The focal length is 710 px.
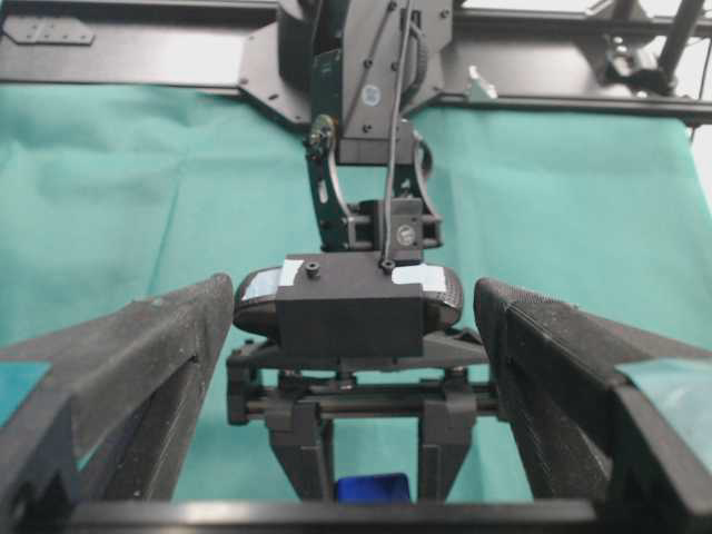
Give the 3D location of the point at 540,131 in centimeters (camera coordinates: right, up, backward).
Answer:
(18.6, 12.3, -66.7)

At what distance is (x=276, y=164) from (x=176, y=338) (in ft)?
1.685

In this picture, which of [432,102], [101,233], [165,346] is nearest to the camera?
[165,346]

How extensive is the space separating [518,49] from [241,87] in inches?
12.23

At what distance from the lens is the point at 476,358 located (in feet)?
0.903

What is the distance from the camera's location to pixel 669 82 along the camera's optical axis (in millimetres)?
730

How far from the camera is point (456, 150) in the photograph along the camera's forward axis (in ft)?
2.125

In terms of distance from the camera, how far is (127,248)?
557 millimetres

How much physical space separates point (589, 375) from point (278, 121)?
578 millimetres

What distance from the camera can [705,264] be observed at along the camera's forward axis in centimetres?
57.1

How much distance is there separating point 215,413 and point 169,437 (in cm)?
34.7

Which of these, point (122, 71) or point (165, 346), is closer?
point (165, 346)

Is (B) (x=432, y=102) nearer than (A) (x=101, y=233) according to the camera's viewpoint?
No

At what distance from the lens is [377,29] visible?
304 millimetres

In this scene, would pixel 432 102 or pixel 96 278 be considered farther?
pixel 432 102

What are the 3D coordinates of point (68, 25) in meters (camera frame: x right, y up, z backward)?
(-0.302, 0.261, -0.773)

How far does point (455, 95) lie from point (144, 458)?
61.2cm

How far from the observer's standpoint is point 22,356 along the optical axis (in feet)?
0.336

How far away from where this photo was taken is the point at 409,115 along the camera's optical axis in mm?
664

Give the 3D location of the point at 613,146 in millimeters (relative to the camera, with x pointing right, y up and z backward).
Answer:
(252, 109, -660)

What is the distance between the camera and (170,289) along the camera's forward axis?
53.3 centimetres

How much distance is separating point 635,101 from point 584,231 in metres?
0.190

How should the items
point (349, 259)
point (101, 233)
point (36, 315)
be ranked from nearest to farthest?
point (349, 259)
point (36, 315)
point (101, 233)
